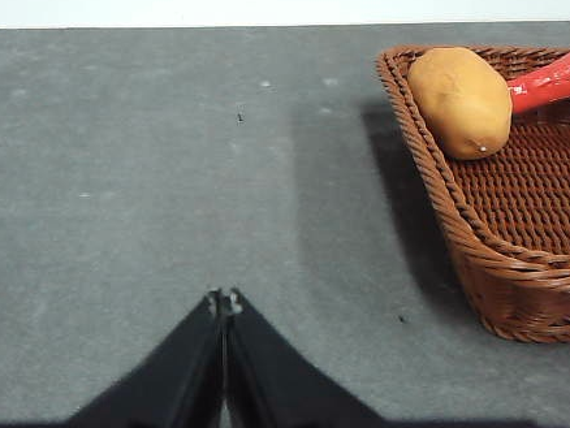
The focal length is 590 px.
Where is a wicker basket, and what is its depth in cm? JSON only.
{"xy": [534, 217], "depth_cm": 35.6}
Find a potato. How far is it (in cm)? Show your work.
Location: (462, 96)
Edge pixels: (439, 48), (491, 153)
Size in the image = √((491 - 439)² + (153 - 48)²) = 117 px
Actual size ≈ 8.3 cm
Distance = focal length · actual size / size in the image = 590 · 8.3 / 117 = 41.9 cm
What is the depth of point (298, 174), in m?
0.420
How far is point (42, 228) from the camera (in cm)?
36.5
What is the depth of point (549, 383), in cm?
26.5
